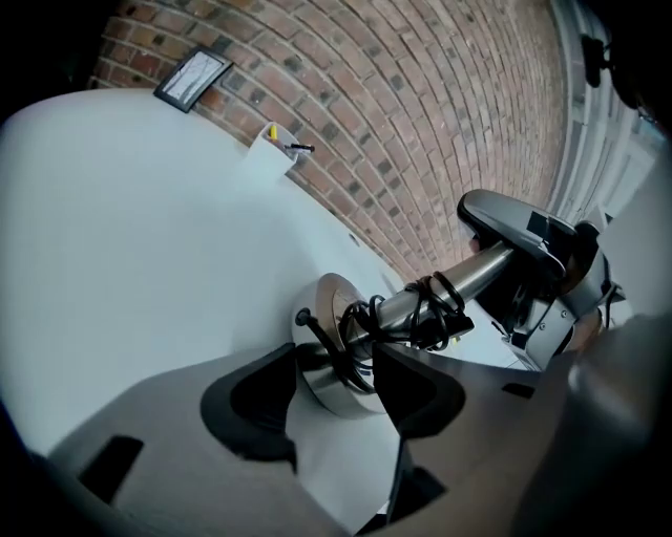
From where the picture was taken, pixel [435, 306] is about 10.8 centimeters away.
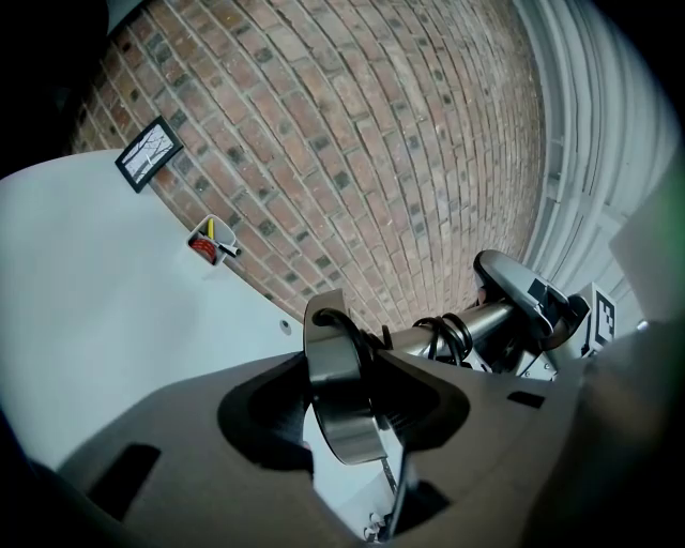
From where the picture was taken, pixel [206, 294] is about 30.4 centimeters away.
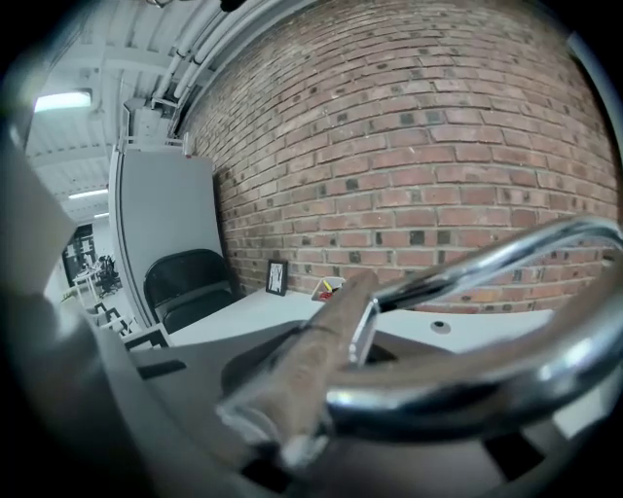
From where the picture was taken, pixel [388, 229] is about 40.6 centimeters away.
